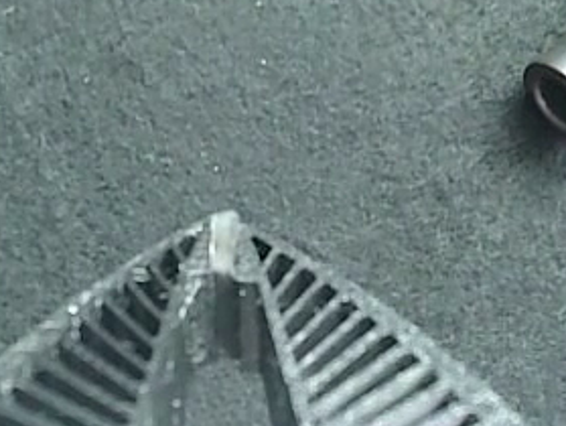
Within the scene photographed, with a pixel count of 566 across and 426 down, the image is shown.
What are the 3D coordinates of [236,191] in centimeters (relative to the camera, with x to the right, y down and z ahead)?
(-0.8, -0.3, 15.1)

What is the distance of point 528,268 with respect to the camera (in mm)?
156

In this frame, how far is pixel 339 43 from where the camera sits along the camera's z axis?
0.511ft

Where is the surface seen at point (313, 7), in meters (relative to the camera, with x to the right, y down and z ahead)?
(0.005, -0.035, 0.156)

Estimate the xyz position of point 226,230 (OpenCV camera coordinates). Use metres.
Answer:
(-0.009, 0.003, 0.140)

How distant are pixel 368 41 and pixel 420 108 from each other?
1.5 cm

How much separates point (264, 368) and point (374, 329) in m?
0.017

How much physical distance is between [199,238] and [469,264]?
4.8 cm

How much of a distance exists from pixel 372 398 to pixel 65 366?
0.034 m

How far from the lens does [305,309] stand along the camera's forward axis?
0.383 ft

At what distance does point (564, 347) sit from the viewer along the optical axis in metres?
0.155

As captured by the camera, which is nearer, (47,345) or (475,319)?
(47,345)

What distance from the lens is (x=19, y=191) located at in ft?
0.479

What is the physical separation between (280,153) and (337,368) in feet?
0.178

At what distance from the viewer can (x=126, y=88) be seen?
15.0cm

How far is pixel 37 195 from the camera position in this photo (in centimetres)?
14.6

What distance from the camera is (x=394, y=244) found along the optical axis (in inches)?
6.03

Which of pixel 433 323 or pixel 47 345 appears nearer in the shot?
pixel 47 345

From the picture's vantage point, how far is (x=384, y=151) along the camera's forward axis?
0.508 ft

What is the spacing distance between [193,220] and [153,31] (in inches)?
1.27
